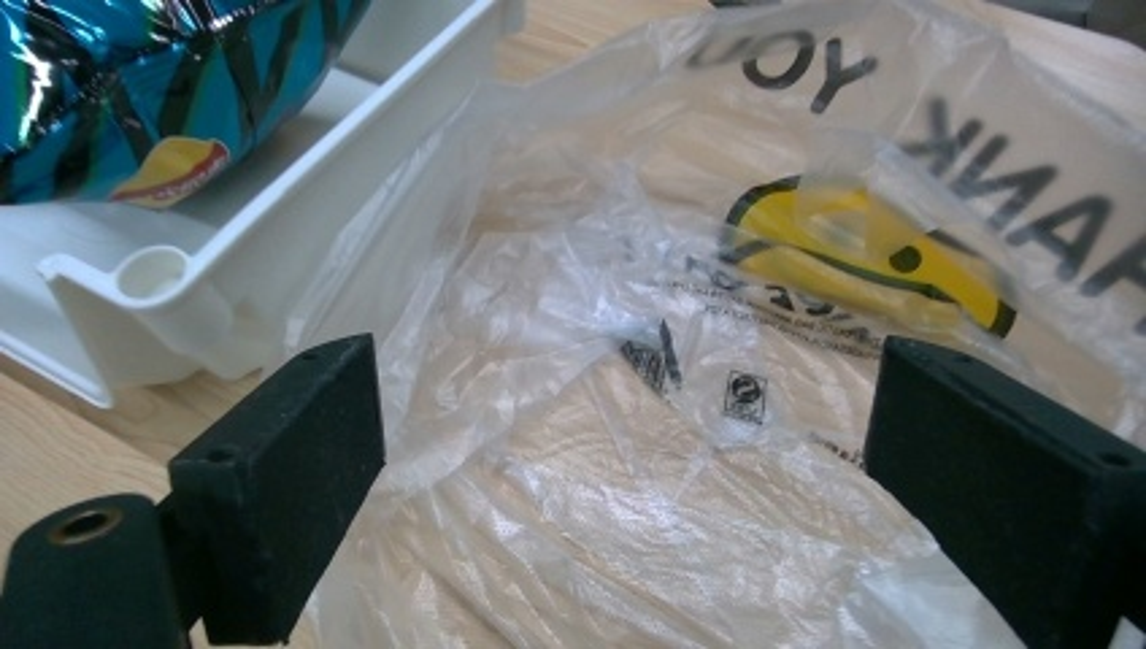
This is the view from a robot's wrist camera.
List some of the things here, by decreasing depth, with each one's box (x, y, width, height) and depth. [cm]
- clear plastic bag: [284, 0, 862, 646], 23.5 cm
- blue snack bag: [0, 0, 368, 208], 17.5 cm
- white plastic bin: [0, 0, 524, 406], 14.7 cm

